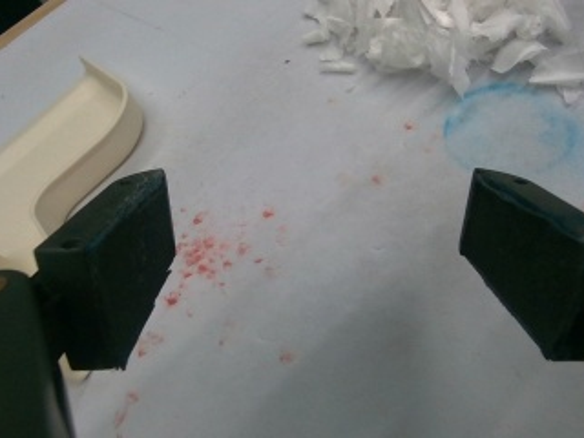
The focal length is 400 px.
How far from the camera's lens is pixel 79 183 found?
0.193 metres

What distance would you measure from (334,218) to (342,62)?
88 mm

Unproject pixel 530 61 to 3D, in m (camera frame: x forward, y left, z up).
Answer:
(0.163, -0.100, 0.066)

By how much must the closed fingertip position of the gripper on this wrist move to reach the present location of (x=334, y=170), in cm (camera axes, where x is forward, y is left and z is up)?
(5.7, -1.2, 1.6)

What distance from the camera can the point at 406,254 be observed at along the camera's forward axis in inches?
5.35

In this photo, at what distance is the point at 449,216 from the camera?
139 millimetres

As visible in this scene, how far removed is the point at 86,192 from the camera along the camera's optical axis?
19.9cm

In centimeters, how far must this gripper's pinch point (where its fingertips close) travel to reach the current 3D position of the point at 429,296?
5.1

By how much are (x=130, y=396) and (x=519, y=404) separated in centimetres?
12.3

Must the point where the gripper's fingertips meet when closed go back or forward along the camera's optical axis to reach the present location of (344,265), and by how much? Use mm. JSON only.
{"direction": "forward", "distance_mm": 33}

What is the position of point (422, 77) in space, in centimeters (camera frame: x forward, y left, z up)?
(17.6, -5.8, 6.3)

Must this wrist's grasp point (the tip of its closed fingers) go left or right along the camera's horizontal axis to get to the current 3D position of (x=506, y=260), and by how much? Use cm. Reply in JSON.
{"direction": "right", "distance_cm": 4.1}

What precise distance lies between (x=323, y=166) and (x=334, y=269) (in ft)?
0.156

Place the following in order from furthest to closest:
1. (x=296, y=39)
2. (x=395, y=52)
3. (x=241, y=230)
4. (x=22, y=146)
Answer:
(x=22, y=146), (x=296, y=39), (x=395, y=52), (x=241, y=230)

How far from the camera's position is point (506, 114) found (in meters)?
0.154

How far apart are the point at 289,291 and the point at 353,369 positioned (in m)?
0.035

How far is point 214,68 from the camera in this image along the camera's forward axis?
0.757ft

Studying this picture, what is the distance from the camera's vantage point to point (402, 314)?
4.96 inches

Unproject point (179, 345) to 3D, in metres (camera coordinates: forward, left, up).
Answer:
(0.143, 0.041, -0.046)

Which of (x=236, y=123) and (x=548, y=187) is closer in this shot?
(x=548, y=187)

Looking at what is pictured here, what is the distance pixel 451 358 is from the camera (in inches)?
4.53

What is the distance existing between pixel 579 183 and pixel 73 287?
0.150m

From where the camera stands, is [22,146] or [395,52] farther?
[22,146]

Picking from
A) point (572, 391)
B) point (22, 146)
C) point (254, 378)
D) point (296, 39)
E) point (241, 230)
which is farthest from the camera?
point (22, 146)

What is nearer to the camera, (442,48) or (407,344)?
(407,344)

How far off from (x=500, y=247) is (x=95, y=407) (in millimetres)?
141

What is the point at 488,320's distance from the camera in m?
0.118
